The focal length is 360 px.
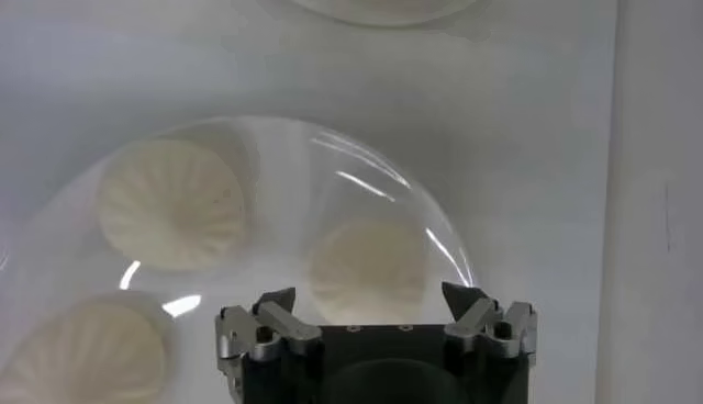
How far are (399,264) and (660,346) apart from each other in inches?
10.14

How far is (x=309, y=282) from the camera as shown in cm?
25.1

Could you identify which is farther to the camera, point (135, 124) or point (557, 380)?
point (557, 380)

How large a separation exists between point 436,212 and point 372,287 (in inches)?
2.68

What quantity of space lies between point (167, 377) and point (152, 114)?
0.568 ft

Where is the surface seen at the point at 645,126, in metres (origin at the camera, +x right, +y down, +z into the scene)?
(0.254, -0.072, 0.312)

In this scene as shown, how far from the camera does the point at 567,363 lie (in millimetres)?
296

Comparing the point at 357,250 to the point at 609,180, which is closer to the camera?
the point at 357,250

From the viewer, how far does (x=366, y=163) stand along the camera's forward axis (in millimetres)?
243

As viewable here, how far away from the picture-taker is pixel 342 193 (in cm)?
24.8

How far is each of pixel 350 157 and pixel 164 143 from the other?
11.6cm

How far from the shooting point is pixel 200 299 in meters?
0.239

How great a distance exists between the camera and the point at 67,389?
0.213m

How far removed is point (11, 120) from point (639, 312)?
1.610ft

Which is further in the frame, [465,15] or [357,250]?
[465,15]

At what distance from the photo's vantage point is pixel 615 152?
12.08 inches

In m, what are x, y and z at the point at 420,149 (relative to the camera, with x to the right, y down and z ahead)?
(0.050, -0.045, 0.273)

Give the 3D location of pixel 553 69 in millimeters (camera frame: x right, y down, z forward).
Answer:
(164, -115, 296)

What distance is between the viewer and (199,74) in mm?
244

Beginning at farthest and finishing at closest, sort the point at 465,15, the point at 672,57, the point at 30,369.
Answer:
the point at 672,57 → the point at 465,15 → the point at 30,369

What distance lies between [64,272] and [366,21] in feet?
0.848

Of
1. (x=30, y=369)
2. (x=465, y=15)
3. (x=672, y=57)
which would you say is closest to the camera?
(x=30, y=369)

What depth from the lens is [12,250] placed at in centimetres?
22.3
